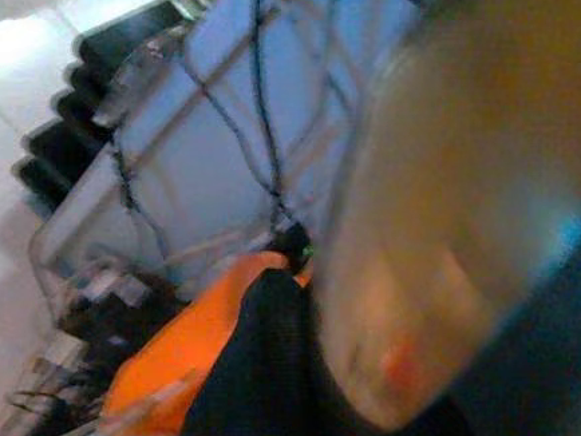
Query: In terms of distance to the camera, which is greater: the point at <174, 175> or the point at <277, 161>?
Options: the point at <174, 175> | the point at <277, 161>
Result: the point at <174, 175>
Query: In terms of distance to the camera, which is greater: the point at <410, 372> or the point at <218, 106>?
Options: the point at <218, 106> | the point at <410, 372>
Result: the point at <218, 106>
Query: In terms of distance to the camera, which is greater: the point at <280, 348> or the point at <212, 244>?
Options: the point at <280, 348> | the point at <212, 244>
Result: the point at <212, 244>
